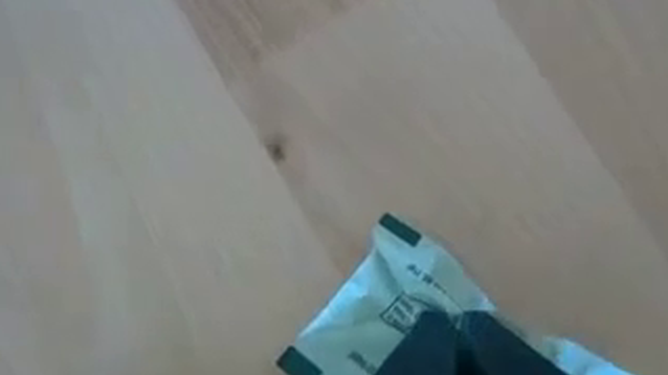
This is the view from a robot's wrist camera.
How far does the camera sit from the surface at 124,116? Answer in a sentence.
=> The depth is 11.1cm.
What's the distance to the surface at 162,227 from the camera position? Tell me briefly.
=> Close to 10.8cm.
How far is the surface at 606,151 from the surface at 124,116? Tell me briefly.
=> About 7.6cm apart.
Estimate the distance that separates the surface at 162,227 and the surface at 572,271. Answer in a sentence.
=> It's about 6.4cm.
How far back from the lens is the surface at 323,49? Tell me briefly.
=> Close to 11.0cm.
